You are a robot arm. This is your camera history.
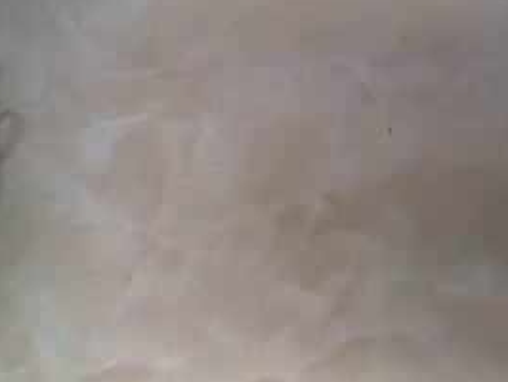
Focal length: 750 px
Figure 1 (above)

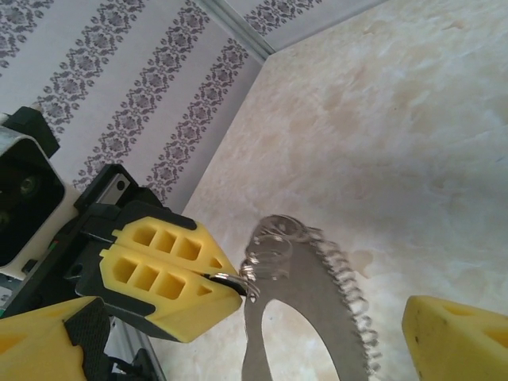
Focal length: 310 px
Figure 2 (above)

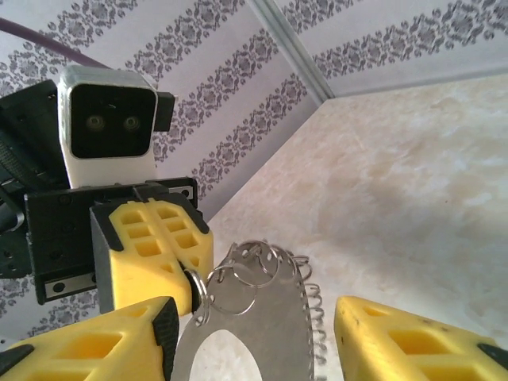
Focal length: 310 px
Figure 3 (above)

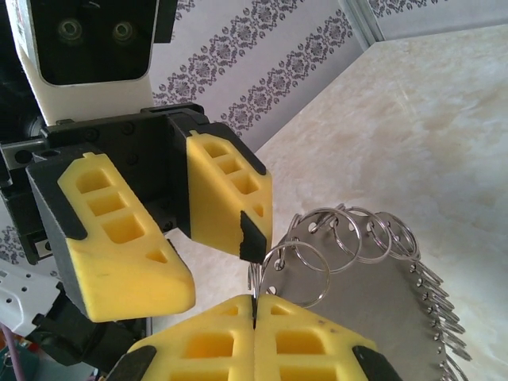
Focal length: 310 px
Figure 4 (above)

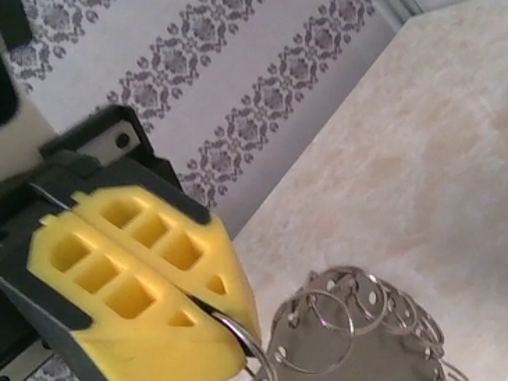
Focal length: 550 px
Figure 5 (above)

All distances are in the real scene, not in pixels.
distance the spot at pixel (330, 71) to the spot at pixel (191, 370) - 747 mm
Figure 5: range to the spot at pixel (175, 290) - 143 mm
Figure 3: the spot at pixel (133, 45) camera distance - 664 mm
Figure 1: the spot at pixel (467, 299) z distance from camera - 152 mm
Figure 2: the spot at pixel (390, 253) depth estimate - 299 mm
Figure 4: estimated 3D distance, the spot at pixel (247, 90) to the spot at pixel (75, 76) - 624 mm
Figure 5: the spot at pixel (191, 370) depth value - 139 mm
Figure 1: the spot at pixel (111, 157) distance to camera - 211 mm
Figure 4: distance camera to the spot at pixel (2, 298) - 363 mm
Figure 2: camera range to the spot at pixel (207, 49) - 793 mm
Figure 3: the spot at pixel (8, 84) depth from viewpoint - 587 mm
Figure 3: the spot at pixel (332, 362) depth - 299 mm
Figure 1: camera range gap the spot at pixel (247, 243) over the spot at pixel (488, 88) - 27 mm
